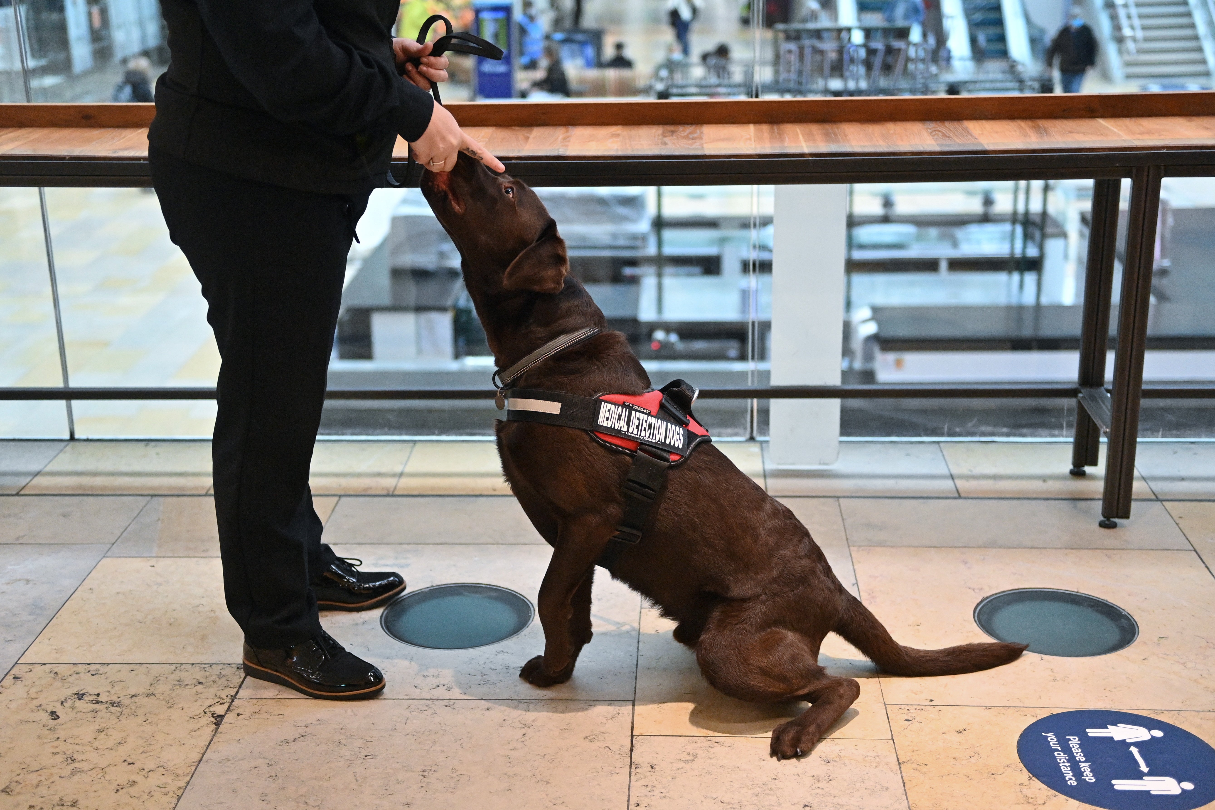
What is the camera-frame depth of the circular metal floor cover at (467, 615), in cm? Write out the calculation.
Edge pixels: (381, 615), (533, 615)
Real size across the line of sight: about 38.8 cm
Size in pixels = 533 - 381 = 152 px
Focal length: about 1090 px
Distance = focal length * real size / size in pixels = 1090 * 38.8 / 152 = 278.2 cm
